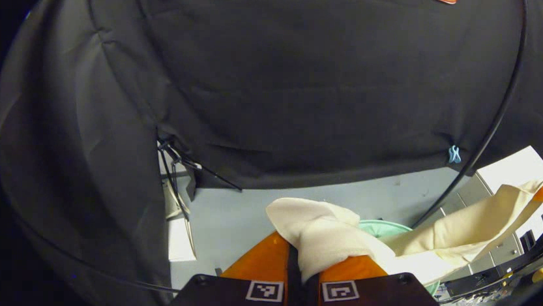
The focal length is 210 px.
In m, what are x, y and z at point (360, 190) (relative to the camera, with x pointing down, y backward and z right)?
(0.266, -1.158, 0.523)

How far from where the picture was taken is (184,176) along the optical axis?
1.21 m

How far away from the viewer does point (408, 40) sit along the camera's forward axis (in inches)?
21.94

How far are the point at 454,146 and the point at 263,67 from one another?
4.602ft

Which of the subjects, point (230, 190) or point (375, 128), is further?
point (230, 190)

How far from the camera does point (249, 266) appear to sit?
0.309ft

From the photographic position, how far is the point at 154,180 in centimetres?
83.5

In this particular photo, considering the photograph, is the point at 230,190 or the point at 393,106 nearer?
the point at 393,106

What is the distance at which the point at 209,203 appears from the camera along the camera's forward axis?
115.5cm

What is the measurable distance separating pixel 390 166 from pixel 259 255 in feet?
4.24

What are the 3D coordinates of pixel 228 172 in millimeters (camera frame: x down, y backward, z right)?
(126, -1141, -240)

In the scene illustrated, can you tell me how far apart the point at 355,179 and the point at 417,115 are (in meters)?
0.57

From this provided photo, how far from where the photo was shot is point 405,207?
1.02 m

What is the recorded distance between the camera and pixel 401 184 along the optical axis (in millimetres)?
1148

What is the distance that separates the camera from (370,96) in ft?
2.53

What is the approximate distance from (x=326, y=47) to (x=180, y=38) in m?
0.52

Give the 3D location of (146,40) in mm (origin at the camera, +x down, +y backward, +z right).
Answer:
(-435, -551, -478)

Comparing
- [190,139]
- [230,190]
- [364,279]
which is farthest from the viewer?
[230,190]

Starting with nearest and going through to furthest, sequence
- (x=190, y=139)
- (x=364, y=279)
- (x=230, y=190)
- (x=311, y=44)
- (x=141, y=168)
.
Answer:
(x=364, y=279), (x=311, y=44), (x=141, y=168), (x=190, y=139), (x=230, y=190)

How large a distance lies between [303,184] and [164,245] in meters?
0.87

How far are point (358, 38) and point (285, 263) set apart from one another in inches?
29.93

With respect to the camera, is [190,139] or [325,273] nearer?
[325,273]

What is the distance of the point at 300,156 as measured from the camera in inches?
41.60
